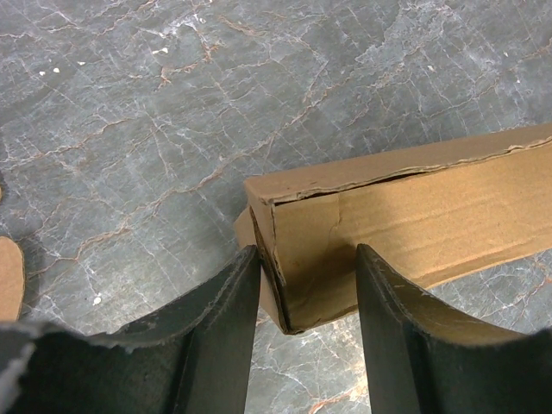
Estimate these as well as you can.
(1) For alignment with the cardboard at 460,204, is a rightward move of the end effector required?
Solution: yes
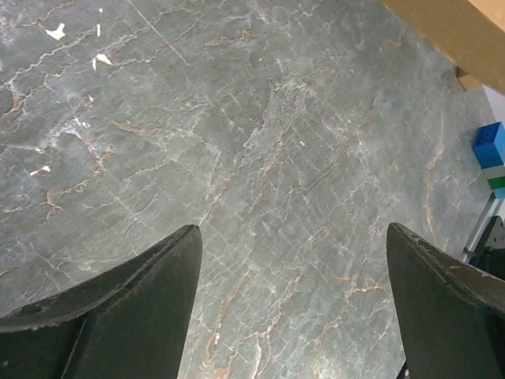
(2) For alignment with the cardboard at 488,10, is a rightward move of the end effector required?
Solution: yes
